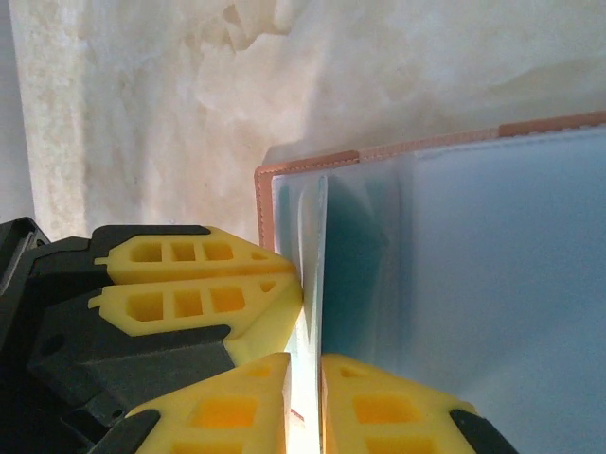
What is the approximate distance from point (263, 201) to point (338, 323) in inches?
2.46

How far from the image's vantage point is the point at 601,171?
75 millimetres

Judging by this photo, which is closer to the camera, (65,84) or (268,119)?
(268,119)

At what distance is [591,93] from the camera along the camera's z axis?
0.080 m

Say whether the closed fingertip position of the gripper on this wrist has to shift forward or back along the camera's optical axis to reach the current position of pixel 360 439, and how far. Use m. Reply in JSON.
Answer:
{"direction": "back", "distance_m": 0.037}

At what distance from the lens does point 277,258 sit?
13.5 cm

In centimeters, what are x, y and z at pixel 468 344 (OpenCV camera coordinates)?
(4.5, 3.1, 10.0)

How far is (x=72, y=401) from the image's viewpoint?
0.099 m

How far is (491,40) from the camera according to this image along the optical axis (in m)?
0.092

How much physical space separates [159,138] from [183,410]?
197mm

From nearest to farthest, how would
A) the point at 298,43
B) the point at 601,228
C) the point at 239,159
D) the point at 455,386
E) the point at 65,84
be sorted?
the point at 601,228
the point at 455,386
the point at 298,43
the point at 239,159
the point at 65,84

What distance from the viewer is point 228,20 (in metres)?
0.165

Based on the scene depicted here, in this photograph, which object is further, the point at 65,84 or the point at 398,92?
the point at 65,84

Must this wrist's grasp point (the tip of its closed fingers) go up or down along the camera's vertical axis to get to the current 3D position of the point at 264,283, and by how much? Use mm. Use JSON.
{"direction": "up", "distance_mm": 18}

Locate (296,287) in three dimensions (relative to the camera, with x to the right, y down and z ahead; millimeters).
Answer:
(-2, 19, 130)

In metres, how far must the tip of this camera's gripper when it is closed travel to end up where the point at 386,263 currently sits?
0.043

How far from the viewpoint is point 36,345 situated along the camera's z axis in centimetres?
9.4

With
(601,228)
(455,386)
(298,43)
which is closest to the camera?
(601,228)

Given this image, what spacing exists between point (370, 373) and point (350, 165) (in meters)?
0.072

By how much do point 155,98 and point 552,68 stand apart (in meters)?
0.206

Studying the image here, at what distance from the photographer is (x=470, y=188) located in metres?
0.095

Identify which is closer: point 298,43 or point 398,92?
point 398,92

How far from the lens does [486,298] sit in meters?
0.095

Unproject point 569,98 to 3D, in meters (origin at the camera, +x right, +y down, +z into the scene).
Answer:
(0.060, -0.030, 0.083)

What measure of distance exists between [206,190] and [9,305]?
0.110 meters

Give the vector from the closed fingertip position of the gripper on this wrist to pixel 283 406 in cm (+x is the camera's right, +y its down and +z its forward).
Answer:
(-0.4, -0.4, -2.7)

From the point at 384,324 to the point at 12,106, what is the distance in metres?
0.654
